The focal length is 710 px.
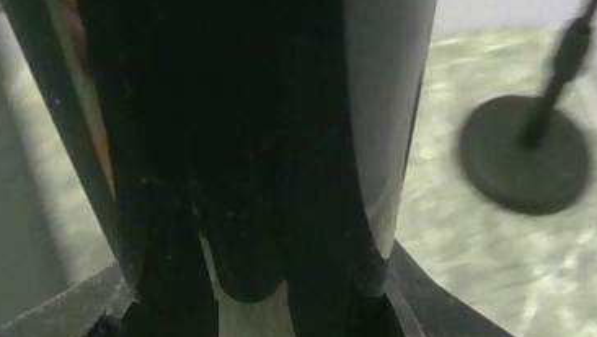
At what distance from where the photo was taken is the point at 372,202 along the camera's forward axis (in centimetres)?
8.4

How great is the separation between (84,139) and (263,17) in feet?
0.09

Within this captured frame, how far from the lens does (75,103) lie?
0.07 metres

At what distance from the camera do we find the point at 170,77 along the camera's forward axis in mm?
61

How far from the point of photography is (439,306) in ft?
0.32

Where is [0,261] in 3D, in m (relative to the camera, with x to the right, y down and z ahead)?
(-0.136, 0.042, 0.325)

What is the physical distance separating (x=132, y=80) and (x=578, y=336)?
0.50 m

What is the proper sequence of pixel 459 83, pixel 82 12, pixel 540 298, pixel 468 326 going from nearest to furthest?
pixel 82 12, pixel 468 326, pixel 540 298, pixel 459 83

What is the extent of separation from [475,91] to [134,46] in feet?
1.91

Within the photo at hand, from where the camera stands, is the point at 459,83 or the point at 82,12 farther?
the point at 459,83

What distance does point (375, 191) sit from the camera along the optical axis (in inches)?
3.29

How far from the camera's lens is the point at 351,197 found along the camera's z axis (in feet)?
0.26

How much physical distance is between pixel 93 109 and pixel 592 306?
50.9 cm

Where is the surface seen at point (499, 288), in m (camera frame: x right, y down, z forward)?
(0.146, 0.087, 0.515)

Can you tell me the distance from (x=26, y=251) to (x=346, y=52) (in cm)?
29.6

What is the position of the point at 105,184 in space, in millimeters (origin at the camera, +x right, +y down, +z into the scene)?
(-21, 2, 78)

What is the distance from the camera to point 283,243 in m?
0.08

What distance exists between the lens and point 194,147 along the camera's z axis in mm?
68

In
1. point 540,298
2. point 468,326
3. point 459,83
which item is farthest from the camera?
point 459,83

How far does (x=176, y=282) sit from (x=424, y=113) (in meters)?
0.53

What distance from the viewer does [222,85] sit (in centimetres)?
6.2

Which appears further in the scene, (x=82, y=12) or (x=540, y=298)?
(x=540, y=298)
